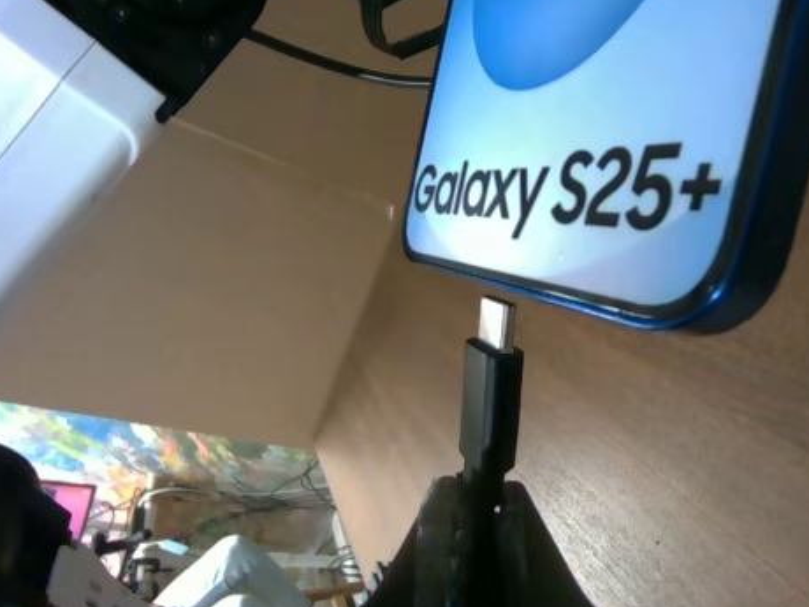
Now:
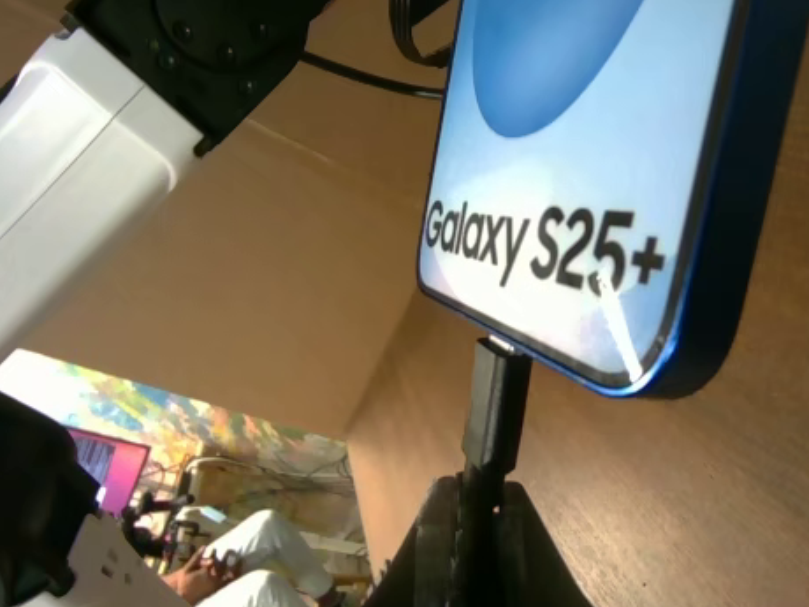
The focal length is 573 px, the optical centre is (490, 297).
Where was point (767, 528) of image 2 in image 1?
[777, 467]
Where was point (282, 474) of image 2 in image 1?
[243, 495]
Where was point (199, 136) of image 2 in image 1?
[161, 98]
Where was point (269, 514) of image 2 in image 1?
[235, 539]
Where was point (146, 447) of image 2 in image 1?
[91, 487]
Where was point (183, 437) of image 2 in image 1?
[131, 471]
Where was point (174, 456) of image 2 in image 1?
[124, 492]
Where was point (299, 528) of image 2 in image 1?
[267, 549]
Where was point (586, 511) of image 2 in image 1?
[586, 479]
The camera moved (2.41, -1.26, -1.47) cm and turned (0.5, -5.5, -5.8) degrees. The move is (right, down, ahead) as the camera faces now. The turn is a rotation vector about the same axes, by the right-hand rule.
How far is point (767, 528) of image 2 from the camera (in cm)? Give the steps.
In image 1: (777, 467)
Lens distortion: small
Corrected for the turn = (777, 467) rotated by (-0.5, 5.5, 5.8) degrees = (830, 514)
Disparity in x = 830 - 767 = 63 px
Pixels from centre = 830 - 490 = 340 px
Depth = (focal length * move right - pixels from centre * move ahead) / disparity = (573 * 2.41 - 340 * (-1.47)) / 63 = (1380.93 - (-499.8)) / 63 = 1880.73 / 63 = 29.9 cm
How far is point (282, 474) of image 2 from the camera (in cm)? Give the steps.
In image 1: (243, 495)
Lens distortion: small
Corrected for the turn = (243, 495) rotated by (-0.5, 5.5, 5.8) degrees = (287, 471)
Disparity in x = 287 - 282 = 5 px, too small to triangulate
Depth: about 257.2 cm
